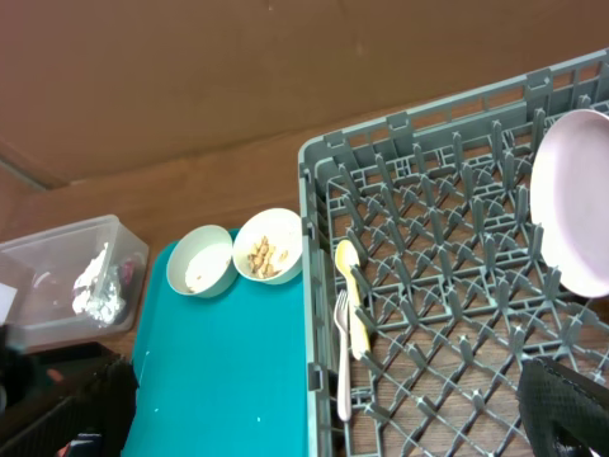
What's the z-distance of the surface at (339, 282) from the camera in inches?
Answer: It's roughly 22.3 inches from the lens.
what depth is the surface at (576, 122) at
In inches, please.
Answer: That's 15.4 inches.
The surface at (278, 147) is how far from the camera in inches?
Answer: Looks like 31.0 inches.
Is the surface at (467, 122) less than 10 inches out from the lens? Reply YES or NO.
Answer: NO.
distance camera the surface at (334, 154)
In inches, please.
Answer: Estimated at 24.3 inches.
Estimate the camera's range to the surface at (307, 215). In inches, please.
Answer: Roughly 21.7 inches from the viewpoint.
